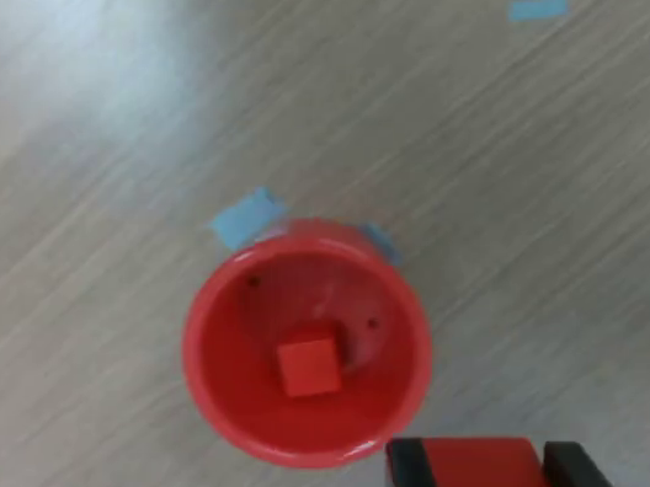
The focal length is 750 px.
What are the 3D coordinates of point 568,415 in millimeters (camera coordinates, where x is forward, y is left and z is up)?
(373, -119, -84)

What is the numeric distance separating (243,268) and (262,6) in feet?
0.402

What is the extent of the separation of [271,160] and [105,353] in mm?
125

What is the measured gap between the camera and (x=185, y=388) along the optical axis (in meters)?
0.372

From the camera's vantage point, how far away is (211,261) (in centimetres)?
35.6

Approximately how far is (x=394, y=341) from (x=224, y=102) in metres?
0.131

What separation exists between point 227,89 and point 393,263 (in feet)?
0.365

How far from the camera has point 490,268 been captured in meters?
0.355

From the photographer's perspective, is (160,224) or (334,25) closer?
(334,25)

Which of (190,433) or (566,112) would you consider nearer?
(566,112)

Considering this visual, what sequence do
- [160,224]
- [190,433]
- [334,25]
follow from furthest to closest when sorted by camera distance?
[190,433], [160,224], [334,25]

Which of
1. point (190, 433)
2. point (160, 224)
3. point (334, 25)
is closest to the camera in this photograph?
point (334, 25)

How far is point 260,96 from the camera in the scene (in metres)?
0.337

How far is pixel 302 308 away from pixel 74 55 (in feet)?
0.500

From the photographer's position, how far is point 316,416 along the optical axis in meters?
0.327

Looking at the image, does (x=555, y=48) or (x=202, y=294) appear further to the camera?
(x=555, y=48)

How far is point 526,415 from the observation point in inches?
14.68

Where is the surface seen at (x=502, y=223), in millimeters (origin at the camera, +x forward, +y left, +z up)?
(349, -83, 9)

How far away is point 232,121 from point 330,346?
11.0 centimetres

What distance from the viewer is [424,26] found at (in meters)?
0.328

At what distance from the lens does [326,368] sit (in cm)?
33.2

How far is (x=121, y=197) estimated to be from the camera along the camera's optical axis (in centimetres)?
34.9

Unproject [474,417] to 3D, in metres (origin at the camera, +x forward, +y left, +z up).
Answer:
(0.374, -0.074, -0.086)
